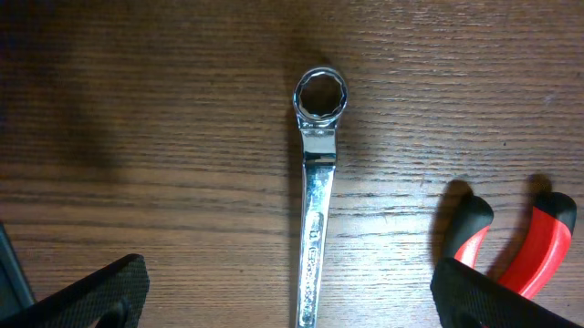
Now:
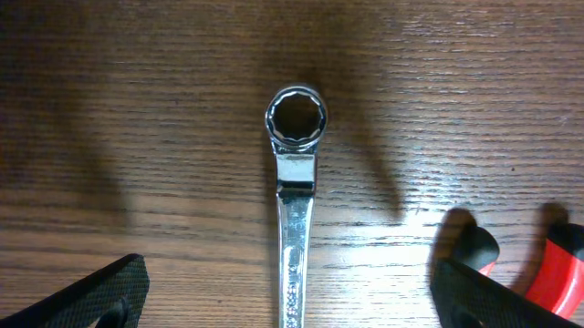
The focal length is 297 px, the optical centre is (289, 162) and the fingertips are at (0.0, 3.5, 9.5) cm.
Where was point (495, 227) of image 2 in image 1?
[489, 197]
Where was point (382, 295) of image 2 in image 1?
[389, 262]
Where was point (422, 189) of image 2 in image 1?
[426, 163]
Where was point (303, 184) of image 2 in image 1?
[326, 155]
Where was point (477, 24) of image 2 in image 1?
[476, 15]
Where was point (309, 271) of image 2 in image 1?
[326, 240]
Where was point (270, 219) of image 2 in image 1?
[291, 191]
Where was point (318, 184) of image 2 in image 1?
[337, 157]
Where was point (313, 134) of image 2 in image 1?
[334, 110]
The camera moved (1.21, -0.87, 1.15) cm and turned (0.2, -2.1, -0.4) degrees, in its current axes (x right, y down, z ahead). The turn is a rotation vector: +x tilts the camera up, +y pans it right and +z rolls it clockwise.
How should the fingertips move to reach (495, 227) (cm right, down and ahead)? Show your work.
Match in image 1: (489, 197)
Lens distortion: small
Without the rotation = (489, 197) rotated by (-0.2, 2.1, 0.4) degrees = (505, 200)
Disparity in y = 200 - 227 = -27 px
Pixels from centre = 200 - 162 = 38 px
Depth = (focal length × move down - pixels from centre × move ahead) / disparity = (297 × (-0.87) - 38 × 1.15) / (-27) = (-258.39 - 43.7) / (-27) = -302.09 / (-27) = 11.2 cm
Right of the camera = (x - centre x) × depth / focal length = (495 - 289) × 11.2 / 297 = 7.8 cm
Down from the camera = (y - centre y) × depth / focal length = (227 - 162) × 11.2 / 297 = 2.5 cm
Offset = (right, down, depth) - fingertips = (7.8, 2.5, 11.2) - (0.0, 3.5, 9.5) = (7.8, -1.0, 1.7) cm
Would closing now pinch that exact spot? no
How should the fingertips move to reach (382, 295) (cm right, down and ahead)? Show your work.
Match in image 1: (389, 262)
Lens distortion: small
Without the rotation = (389, 262) rotated by (-0.2, 2.1, 0.4) degrees = (401, 265)
Disparity in y = 265 - 295 = -30 px
Pixels from centre = 265 - 162 = 103 px
Depth = (focal length × move down - pixels from centre × move ahead) / disparity = (297 × (-0.87) - 103 × 1.15) / (-30) = (-258.39 - 118.45) / (-30) = -376.84 / (-30) = 12.6 cm
Right of the camera = (x - centre x) × depth / focal length = (382 - 289) × 12.6 / 297 = 3.9 cm
Down from the camera = (y - centre y) × depth / focal length = (295 - 162) × 12.6 / 297 = 5.6 cm
Offset = (right, down, depth) - fingertips = (3.9, 5.6, 12.6) - (0.0, 3.5, 9.5) = (3.9, 2.1, 3.1) cm
Would closing now pinch that exact spot? no
